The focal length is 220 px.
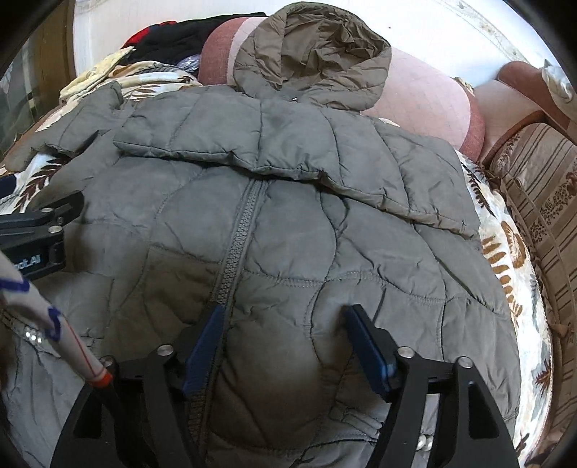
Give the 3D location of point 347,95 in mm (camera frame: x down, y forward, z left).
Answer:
(-253, 291, -102)

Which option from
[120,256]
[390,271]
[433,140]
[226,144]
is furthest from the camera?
[433,140]

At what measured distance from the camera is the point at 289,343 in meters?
0.102

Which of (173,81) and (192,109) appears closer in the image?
(192,109)

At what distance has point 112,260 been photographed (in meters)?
0.105

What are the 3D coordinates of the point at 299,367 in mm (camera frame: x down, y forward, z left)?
(57, 95, -7)

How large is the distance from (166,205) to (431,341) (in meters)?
0.201

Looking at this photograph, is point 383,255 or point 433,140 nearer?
point 383,255

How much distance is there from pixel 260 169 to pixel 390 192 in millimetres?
113

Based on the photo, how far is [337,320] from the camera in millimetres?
113

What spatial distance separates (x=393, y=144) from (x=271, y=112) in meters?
0.142

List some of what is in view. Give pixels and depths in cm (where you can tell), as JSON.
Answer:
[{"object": "striped brown cushion", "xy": [541, 202]}, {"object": "zipper", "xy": [238, 238], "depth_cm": 13.6}]

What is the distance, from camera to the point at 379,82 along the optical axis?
0.284 metres

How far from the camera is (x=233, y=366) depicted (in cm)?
9.2

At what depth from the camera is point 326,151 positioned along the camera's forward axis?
0.569 feet

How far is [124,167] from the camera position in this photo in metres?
0.148

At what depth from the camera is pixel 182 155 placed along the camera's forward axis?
154mm

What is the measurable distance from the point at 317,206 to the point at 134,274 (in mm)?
134
